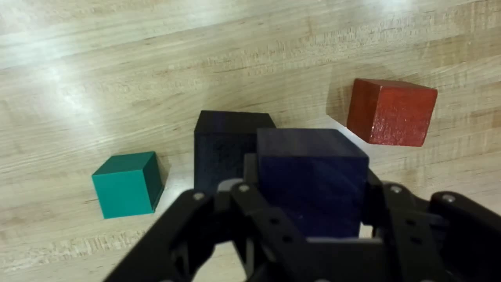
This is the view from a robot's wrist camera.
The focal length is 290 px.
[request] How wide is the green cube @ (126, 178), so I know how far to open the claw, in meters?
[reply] About 0.061 m, judging by the image.
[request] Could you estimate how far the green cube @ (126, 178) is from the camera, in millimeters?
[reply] I'd estimate 249 mm.
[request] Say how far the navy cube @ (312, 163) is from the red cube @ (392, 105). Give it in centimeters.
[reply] It's about 14.0 cm.
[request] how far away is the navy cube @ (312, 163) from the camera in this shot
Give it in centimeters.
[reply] Its depth is about 13.2 cm.
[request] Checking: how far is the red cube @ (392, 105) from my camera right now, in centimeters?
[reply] Estimated at 23.4 cm.
